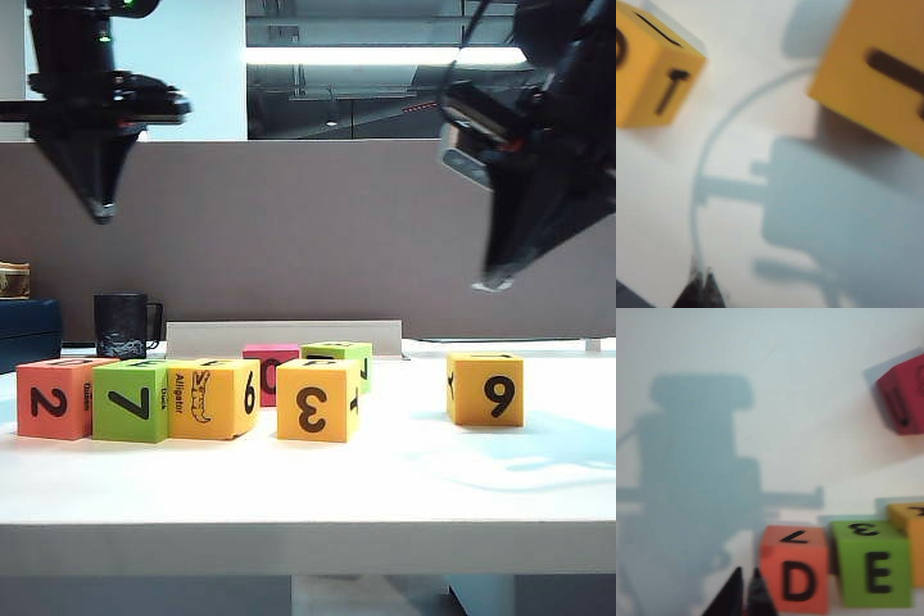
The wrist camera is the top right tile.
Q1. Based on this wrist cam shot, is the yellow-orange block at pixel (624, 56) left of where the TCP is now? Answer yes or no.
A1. yes

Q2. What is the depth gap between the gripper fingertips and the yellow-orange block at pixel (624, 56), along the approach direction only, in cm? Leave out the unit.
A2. 10.3

